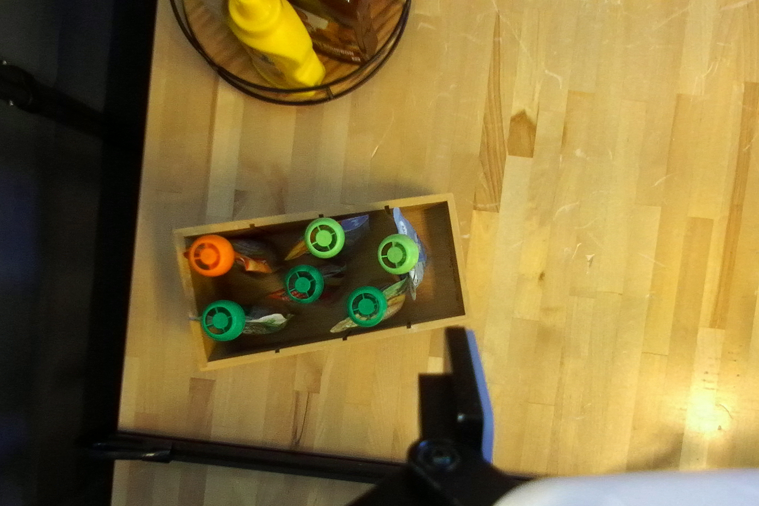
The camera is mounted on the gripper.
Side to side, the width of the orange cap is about 0.035 metres.
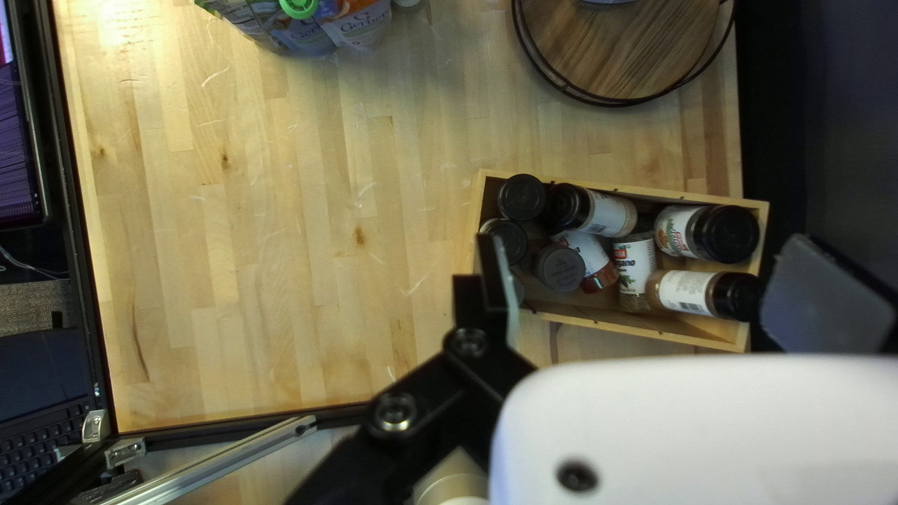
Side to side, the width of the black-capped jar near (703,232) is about 0.052 metres.
